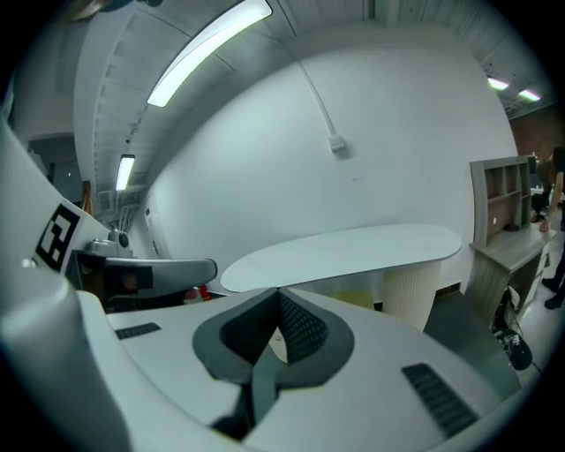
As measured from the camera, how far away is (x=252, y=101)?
0.95 meters

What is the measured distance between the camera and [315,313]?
0.07 metres

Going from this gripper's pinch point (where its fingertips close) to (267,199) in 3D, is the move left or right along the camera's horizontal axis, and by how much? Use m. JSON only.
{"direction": "left", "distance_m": 0.107}

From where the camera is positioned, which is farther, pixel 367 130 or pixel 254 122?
pixel 254 122

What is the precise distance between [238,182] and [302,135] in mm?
685

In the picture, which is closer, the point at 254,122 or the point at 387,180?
the point at 387,180

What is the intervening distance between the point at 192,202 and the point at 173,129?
4.114 ft

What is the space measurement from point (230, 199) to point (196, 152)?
78.6cm

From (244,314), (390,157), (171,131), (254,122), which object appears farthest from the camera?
(171,131)

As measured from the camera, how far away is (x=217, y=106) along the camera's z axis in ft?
3.53

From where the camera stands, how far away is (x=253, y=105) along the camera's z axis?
95.8cm

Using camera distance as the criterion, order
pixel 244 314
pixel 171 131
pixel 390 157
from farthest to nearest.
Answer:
pixel 171 131
pixel 390 157
pixel 244 314

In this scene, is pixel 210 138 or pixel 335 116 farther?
pixel 210 138

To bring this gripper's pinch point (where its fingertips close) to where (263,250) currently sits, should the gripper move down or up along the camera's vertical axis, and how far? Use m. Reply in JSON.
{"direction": "down", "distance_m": 0.160}

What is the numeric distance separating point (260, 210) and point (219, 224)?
0.56 metres

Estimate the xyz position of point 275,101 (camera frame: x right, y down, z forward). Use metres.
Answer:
(-0.046, -1.038, 0.891)

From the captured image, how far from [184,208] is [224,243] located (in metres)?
0.83

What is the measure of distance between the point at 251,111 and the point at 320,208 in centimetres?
106.3

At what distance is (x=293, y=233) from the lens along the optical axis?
1.11m

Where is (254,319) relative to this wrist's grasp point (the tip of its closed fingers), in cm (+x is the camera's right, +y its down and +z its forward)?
(-1.1, 1.1, -2.9)

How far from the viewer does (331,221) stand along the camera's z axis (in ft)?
3.21

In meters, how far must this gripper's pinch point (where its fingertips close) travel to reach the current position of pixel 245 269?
0.73

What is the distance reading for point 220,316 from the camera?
2.46 inches

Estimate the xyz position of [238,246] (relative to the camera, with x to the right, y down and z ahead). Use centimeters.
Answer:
(-44.4, 23.8, 134.8)

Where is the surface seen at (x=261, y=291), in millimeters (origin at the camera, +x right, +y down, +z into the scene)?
(-16, 54, 100)

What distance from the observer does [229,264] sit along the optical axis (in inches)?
57.44

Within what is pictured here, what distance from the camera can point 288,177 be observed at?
1.02 meters
